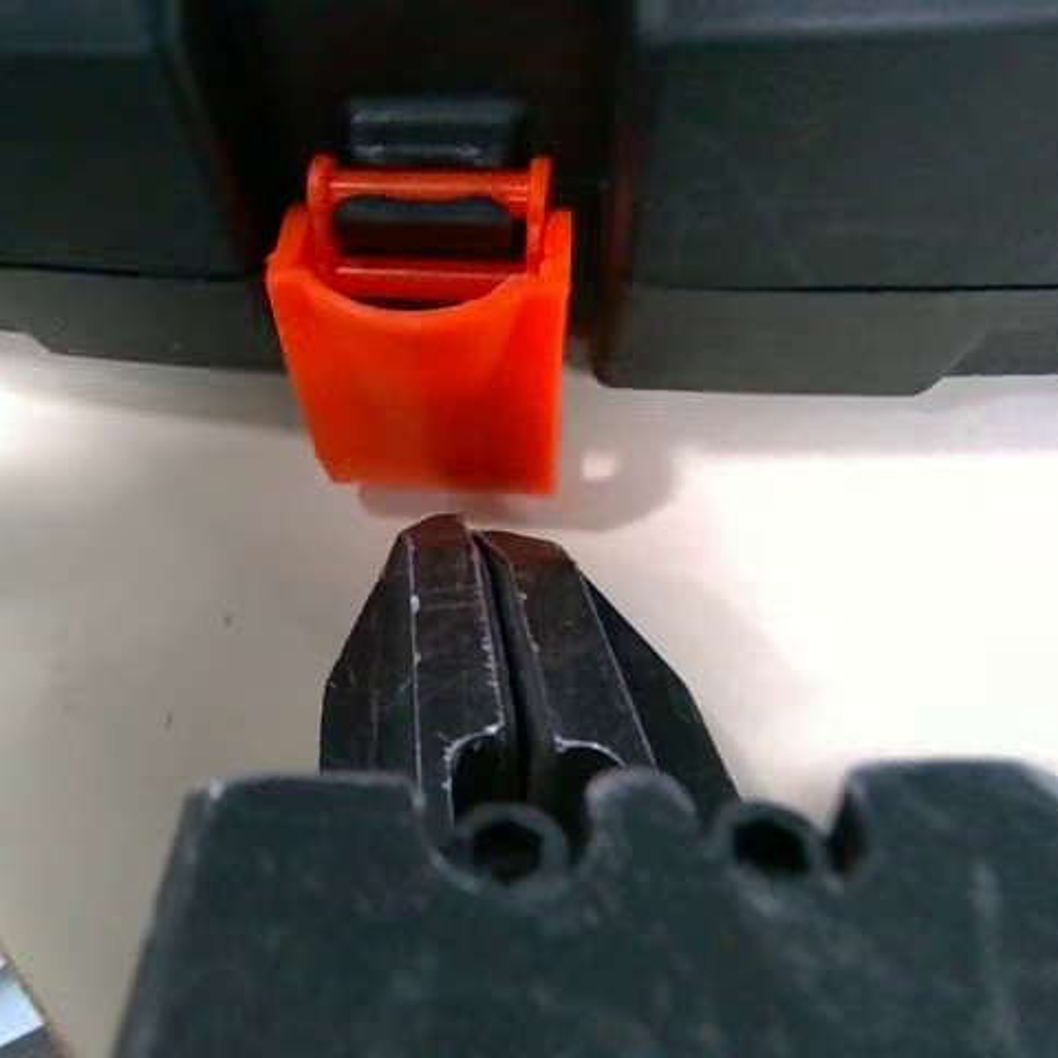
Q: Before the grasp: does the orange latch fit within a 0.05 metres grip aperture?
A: yes
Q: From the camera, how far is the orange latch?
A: 0.08 metres
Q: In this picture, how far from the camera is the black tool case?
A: 0.07 metres
